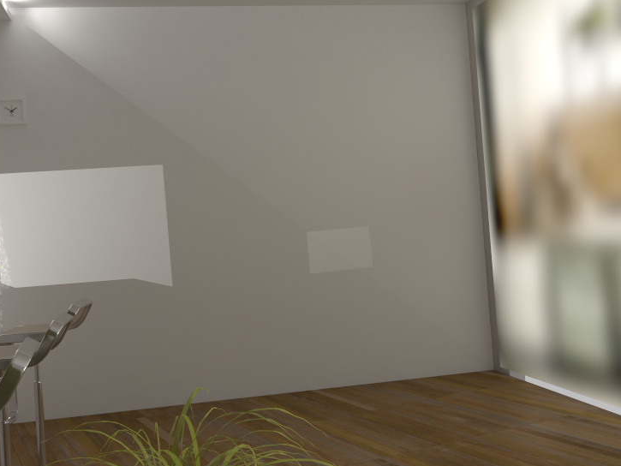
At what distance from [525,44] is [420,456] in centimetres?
268

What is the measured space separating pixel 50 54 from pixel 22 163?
0.76m

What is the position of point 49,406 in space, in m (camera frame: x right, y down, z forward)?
(-1.73, 1.15, 5.04)

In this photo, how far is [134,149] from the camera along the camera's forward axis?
17.0ft

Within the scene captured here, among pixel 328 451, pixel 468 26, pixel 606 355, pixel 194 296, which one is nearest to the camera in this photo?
pixel 328 451

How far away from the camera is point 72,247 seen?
200 inches

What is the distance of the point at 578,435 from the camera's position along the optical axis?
151 inches

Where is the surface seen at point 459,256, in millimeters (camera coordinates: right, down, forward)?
(1106, 174, 5652)

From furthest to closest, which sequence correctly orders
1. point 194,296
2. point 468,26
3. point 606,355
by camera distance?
1. point 468,26
2. point 194,296
3. point 606,355

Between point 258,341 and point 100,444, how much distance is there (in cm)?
138

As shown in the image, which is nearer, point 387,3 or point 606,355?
point 606,355

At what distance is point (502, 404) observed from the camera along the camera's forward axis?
4.58 metres

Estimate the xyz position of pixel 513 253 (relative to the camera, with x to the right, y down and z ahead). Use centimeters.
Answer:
(139, 14, 520)

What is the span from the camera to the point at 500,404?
4.59 metres

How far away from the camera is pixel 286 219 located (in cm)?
539

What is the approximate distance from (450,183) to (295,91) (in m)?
1.34

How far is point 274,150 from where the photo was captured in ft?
17.7

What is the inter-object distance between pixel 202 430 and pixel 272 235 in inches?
58.8

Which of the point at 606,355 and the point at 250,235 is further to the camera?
the point at 250,235

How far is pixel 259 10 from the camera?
538 cm

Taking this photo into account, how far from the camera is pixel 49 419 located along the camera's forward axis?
199 inches

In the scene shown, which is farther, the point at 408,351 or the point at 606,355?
the point at 408,351

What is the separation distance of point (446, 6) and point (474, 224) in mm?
1648
